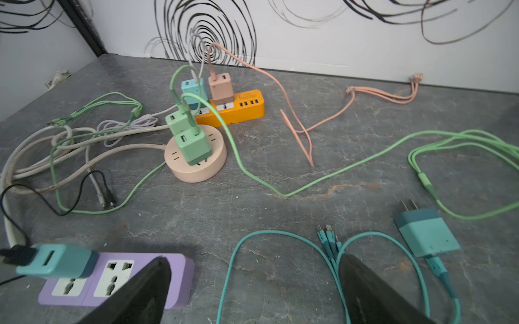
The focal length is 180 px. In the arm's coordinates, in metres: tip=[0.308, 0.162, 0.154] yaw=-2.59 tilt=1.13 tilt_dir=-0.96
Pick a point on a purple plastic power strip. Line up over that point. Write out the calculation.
Purple plastic power strip: at (181, 263)
Going straight down, the gripper lands at: (266, 290)
Error right in the image: about -0.093 m
Error up in the image: about 0.022 m
Image right, in the arm's axes = (cos(yaw), sin(yaw)) = (cos(-2.59), sin(-2.59)) = (-0.852, -0.524)
Image up, in the arm's axes = (-sin(yaw), cos(yaw)) = (0.524, -0.852)
Move = error right * image right + error up * image up = -0.093 * (-0.852, -0.524) + 0.022 * (0.524, -0.852) = (0.091, 0.030) m
New position = tip + move = (0.308, 0.162) + (0.091, 0.030) = (0.399, 0.192) m
Length of the move = sqrt(0.091^2 + 0.030^2) = 0.096 m
Lined up before moving (within 0.02 m)? 0.096 >= 0.02, so no
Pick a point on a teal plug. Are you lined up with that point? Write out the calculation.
Teal plug: at (58, 261)
Going straight down, the gripper lands at: (266, 290)
Error right in the image: about -0.198 m
Error up in the image: about 0.018 m
Image right, in the arm's axes = (cos(yaw), sin(yaw)) = (cos(-2.59), sin(-2.59)) = (-0.852, -0.524)
Image up, in the arm's axes = (-sin(yaw), cos(yaw)) = (0.524, -0.852)
Move = error right * image right + error up * image up = -0.198 * (-0.852, -0.524) + 0.018 * (0.524, -0.852) = (0.178, 0.088) m
New position = tip + move = (0.308, 0.162) + (0.178, 0.088) = (0.486, 0.250) m
Length of the move = sqrt(0.178^2 + 0.088^2) = 0.199 m
Lined up (within 0.02 m)? 0.199 >= 0.02, so no
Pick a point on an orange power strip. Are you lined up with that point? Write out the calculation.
Orange power strip: at (247, 109)
Going straight down, the gripper lands at: (266, 290)
Error right in the image: about -0.021 m
Error up in the image: about 0.276 m
Image right, in the arm's axes = (cos(yaw), sin(yaw)) = (cos(-2.59), sin(-2.59)) = (-0.852, -0.524)
Image up, in the arm's axes = (-sin(yaw), cos(yaw)) = (0.524, -0.852)
Move = error right * image right + error up * image up = -0.021 * (-0.852, -0.524) + 0.276 * (0.524, -0.852) = (0.163, -0.224) m
New position = tip + move = (0.308, 0.162) + (0.163, -0.224) = (0.471, -0.062) m
Length of the move = sqrt(0.163^2 + (-0.224)^2) = 0.277 m
Lined up (within 0.02 m)? 0.277 >= 0.02, so no
